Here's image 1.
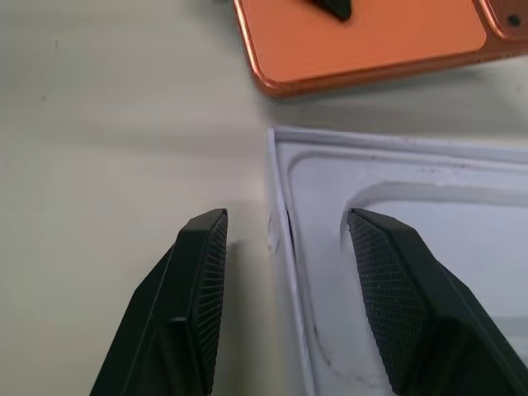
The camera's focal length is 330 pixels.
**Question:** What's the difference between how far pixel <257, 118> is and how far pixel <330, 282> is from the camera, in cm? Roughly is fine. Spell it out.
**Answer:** Five centimetres

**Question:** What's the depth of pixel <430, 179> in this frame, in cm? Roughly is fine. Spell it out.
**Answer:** Thirteen centimetres

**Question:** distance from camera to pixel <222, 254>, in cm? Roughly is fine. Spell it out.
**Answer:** Nine centimetres

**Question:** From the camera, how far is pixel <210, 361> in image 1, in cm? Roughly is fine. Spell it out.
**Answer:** Seven centimetres

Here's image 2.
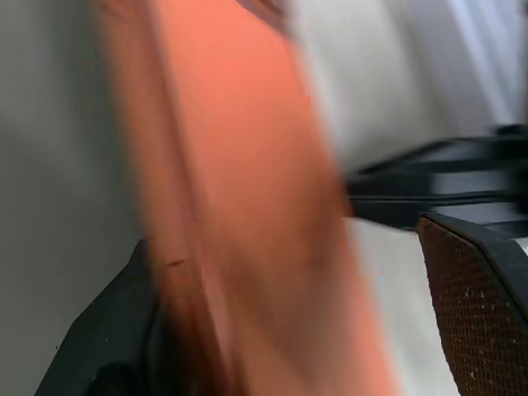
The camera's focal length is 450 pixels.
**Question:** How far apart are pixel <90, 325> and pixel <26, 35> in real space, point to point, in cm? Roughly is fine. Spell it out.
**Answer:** Six centimetres

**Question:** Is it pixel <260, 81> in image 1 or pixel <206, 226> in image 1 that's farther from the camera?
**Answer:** Pixel <260, 81> in image 1

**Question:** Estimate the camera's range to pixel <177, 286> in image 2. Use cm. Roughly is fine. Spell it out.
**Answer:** Seven centimetres

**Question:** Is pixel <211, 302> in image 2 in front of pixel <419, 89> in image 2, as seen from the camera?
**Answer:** Yes

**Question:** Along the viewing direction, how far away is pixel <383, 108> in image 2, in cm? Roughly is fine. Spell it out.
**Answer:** Eighteen centimetres

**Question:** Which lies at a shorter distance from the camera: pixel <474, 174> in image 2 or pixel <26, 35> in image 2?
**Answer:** Pixel <26, 35> in image 2

